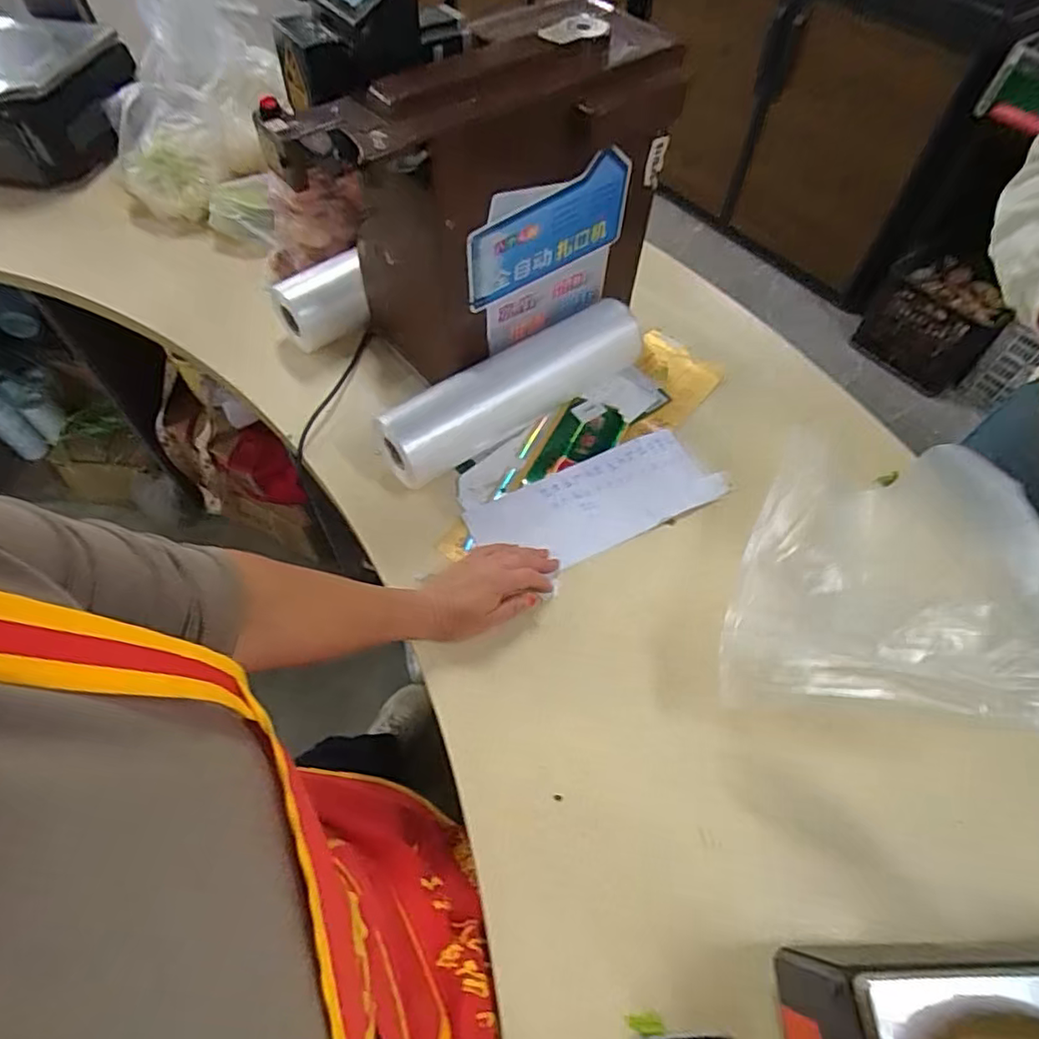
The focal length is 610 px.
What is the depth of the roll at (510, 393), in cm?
76.7
